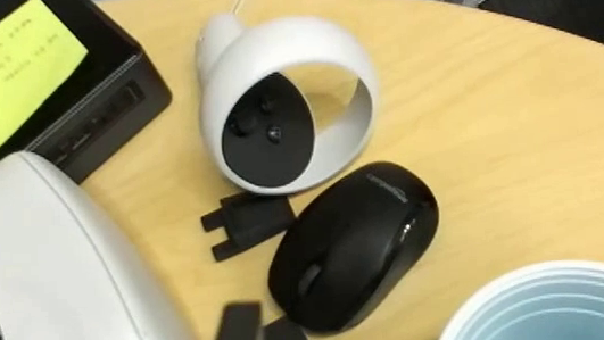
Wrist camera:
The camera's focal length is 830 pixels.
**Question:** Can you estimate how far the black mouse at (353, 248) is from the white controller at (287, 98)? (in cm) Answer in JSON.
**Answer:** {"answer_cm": 9.9}

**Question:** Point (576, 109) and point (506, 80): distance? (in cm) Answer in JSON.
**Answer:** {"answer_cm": 4.1}

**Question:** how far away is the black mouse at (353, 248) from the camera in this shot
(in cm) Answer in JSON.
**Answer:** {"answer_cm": 39.5}

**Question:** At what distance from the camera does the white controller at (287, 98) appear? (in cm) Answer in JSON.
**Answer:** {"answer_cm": 45.0}

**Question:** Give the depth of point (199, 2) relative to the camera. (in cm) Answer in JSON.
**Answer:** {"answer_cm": 53.3}

